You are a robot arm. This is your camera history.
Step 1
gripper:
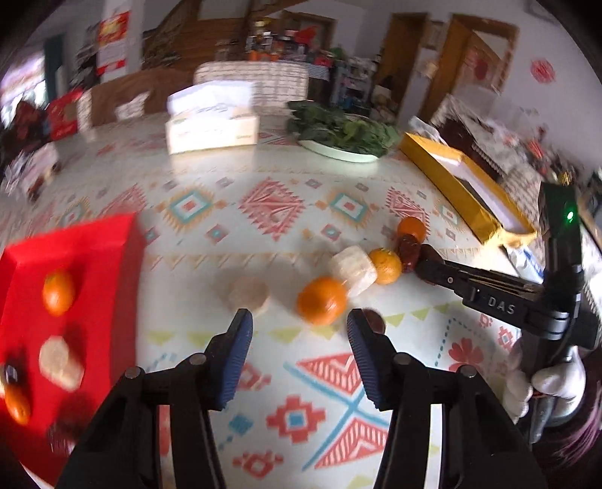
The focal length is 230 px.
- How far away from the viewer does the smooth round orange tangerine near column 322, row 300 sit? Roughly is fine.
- 15 cm
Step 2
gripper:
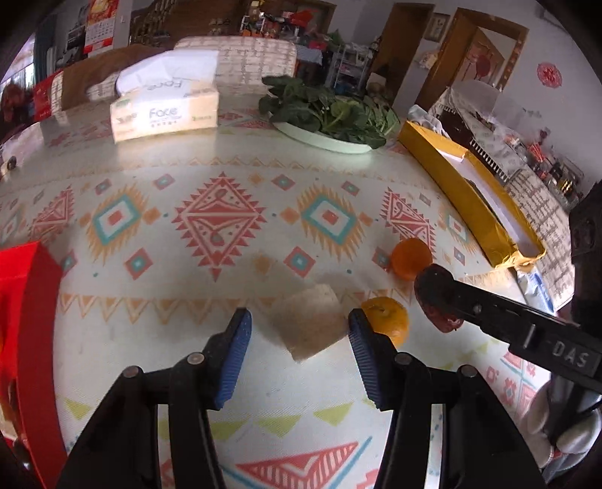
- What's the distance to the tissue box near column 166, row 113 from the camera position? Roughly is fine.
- 20 cm
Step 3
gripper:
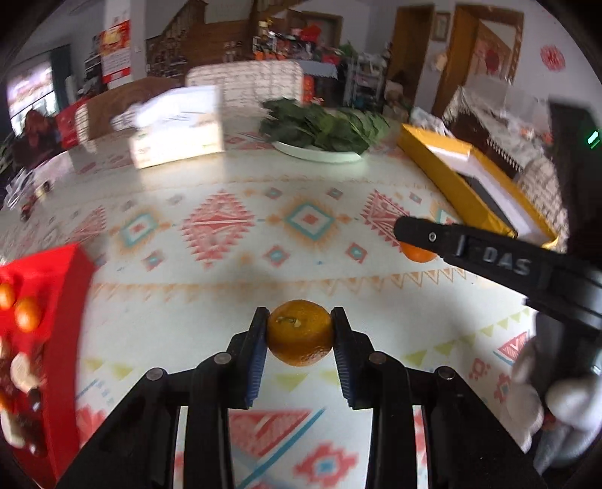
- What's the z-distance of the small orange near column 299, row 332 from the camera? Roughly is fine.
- 9 cm
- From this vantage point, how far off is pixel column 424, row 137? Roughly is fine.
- 39 cm
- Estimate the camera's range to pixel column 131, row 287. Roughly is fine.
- 16 cm
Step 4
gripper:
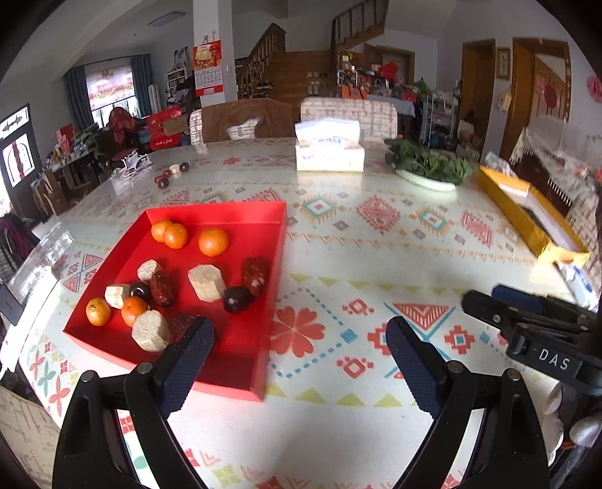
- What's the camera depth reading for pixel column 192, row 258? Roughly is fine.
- 27 cm
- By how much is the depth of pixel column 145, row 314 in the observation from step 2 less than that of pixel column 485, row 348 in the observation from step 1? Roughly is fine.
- 5 cm
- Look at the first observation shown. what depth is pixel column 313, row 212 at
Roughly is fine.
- 25 cm
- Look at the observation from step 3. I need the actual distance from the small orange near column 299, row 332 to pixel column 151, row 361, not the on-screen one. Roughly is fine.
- 12 cm
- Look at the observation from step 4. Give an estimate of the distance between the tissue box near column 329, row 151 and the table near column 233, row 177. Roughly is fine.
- 20 cm
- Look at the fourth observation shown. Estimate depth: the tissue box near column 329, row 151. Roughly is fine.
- 42 cm
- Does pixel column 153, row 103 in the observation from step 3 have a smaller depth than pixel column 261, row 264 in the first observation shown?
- no
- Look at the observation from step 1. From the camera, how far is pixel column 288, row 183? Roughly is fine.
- 28 cm
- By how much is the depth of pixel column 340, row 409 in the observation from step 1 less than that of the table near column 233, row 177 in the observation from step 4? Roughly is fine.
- 33 cm
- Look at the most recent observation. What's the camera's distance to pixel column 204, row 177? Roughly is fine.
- 47 cm
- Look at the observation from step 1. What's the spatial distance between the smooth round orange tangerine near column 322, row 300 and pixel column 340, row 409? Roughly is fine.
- 8 cm
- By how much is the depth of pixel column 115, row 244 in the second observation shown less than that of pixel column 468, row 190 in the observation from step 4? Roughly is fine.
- 29 cm
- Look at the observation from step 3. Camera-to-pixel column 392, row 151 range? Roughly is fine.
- 37 cm
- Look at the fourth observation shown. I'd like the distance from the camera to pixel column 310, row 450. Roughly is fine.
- 12 cm
